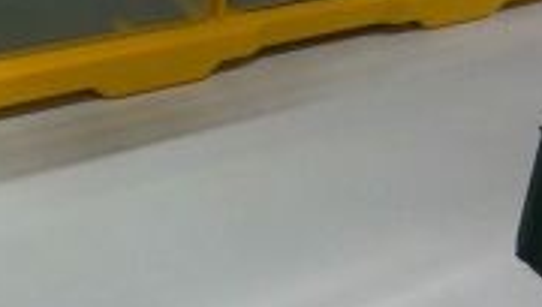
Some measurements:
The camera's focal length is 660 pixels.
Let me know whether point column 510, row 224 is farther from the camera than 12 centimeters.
Yes
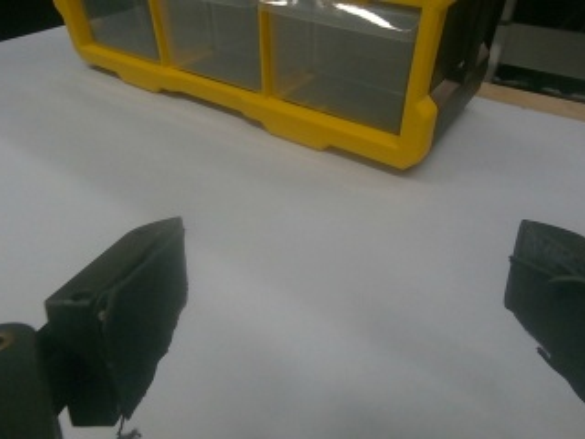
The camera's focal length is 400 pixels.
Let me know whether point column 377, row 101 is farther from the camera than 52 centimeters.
No
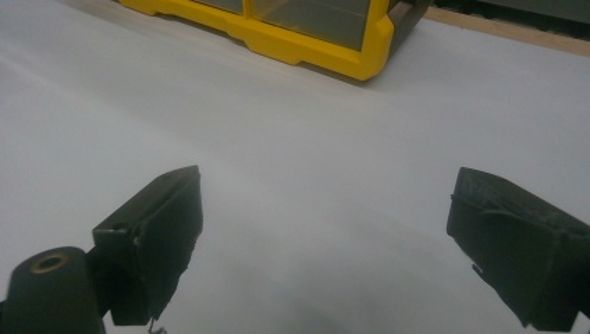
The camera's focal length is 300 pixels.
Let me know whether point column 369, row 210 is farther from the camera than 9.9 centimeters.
Yes
